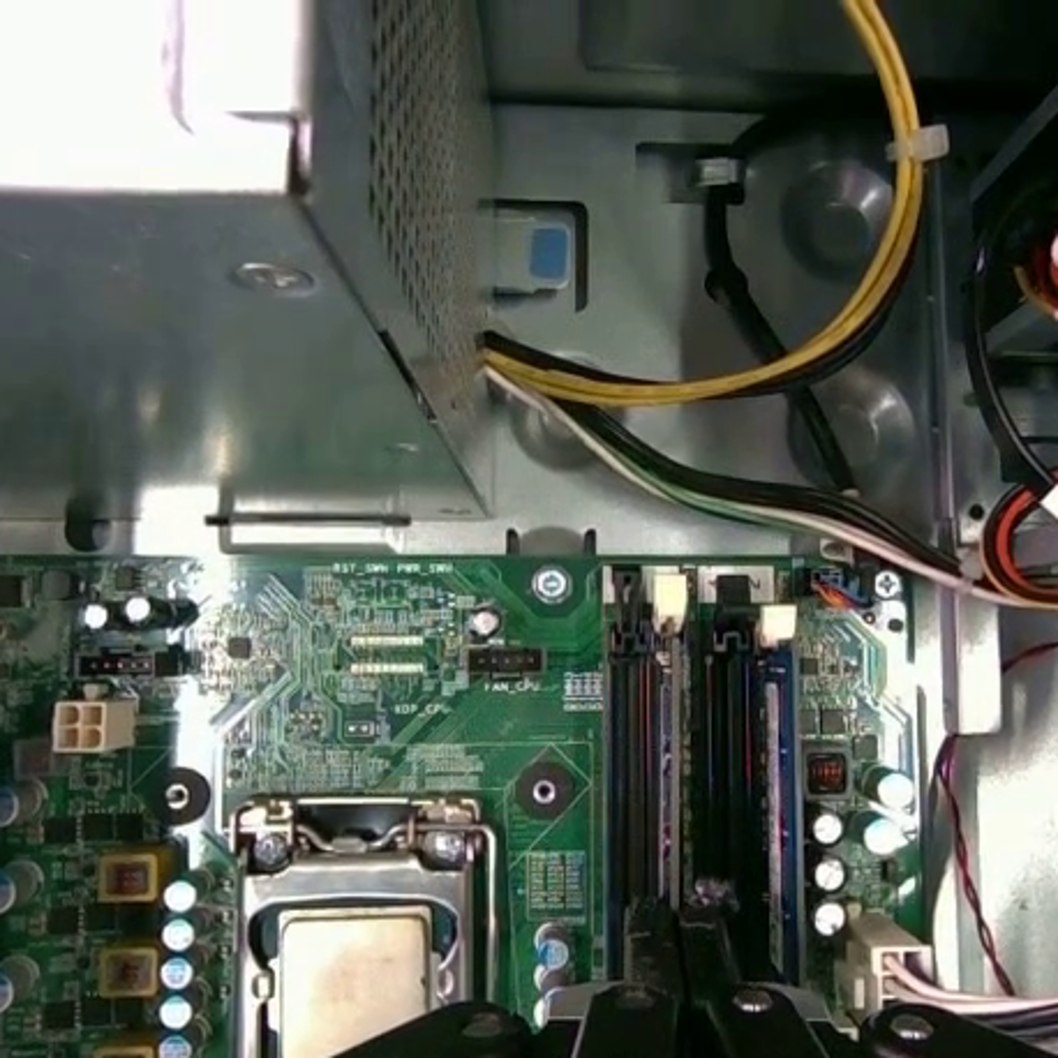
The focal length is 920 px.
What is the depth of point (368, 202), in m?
0.074
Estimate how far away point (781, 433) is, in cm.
21.2
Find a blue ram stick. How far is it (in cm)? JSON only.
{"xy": [779, 765], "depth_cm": 17.9}
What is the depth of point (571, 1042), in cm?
9.7
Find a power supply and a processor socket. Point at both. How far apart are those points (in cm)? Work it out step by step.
Power supply: at (112, 229), depth ~ 5.9 cm
Processor socket: at (359, 957), depth ~ 18.1 cm
Gap in the image plane ~ 10.1 cm
Depth gap = 18.1 - 5.9 = 12.2 cm
Total distance = sqrt(gap in the image plane**2 + depth gap**2) = sqrt(10.1**2 + 12.2**2) = 15.8 cm
